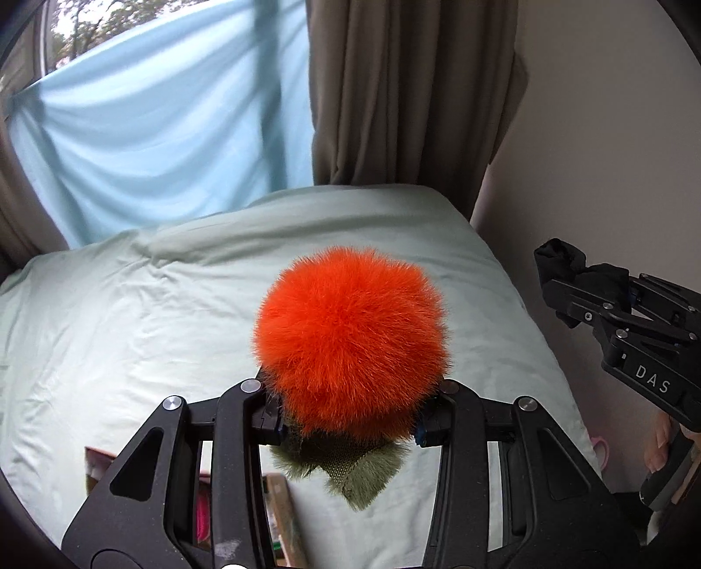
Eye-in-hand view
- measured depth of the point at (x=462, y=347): 0.439 metres.
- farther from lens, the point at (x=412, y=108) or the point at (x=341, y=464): The point at (x=412, y=108).
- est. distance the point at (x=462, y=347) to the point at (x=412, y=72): 0.638 metres.
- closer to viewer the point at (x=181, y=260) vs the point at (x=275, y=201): The point at (x=181, y=260).
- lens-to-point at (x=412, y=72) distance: 0.523 metres.
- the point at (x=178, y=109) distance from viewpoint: 0.535 metres.
